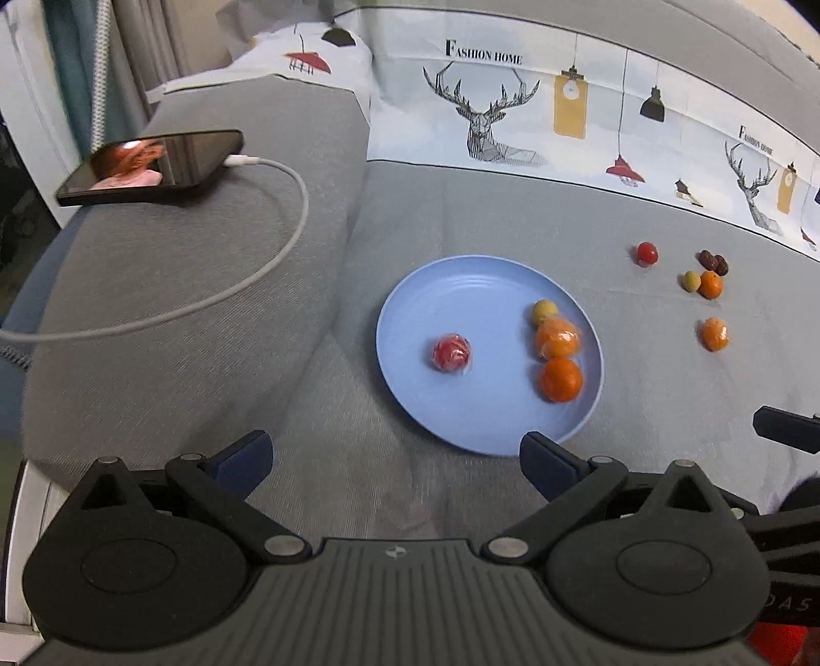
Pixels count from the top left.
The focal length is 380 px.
Prompt: Width of the red wrapped fruit greater than 7 centimeters?
Response: no

Prompt: How far apart, point to point, are the blue plate @ (410, 307) and the red wrapped fruit @ (451, 353)? [centimeters]
Response: 6.6

Prompt: How far back from the lens is the blue plate? [centimeters]
Response: 34.3

